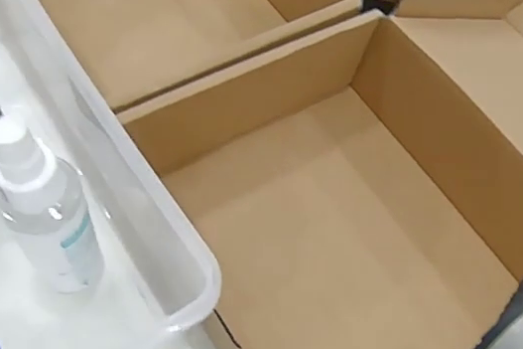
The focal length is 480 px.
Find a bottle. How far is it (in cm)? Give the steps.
Position in the image: (47, 208)
Edge pixels: (2, 216), (84, 193)
Apparent size = sqrt((84 - 2)**2 + (216 - 193)**2) = 85 px
True size ~ 3.6 cm
Distance from the camera = focal length * true size / apparent size = 480 * 3.6 / 85 = 20.3 cm
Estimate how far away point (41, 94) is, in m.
0.346
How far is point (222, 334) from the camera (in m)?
0.240
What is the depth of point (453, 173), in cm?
33.9
